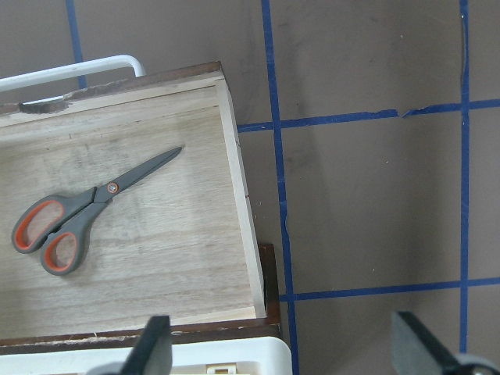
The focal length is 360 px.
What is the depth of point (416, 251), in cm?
48.3
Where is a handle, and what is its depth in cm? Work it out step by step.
Position in the image: (70, 206)
Endpoints: (40, 200), (61, 225)
Size in the image = √((61 − 40)² + (225 − 200)²) = 33 px
Actual size ≈ 3.4 cm
Distance from the camera = focal length × actual size / size in the image = 360 × 3.4 / 33 = 37.1 cm
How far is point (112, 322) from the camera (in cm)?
37.5
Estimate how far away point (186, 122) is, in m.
0.369
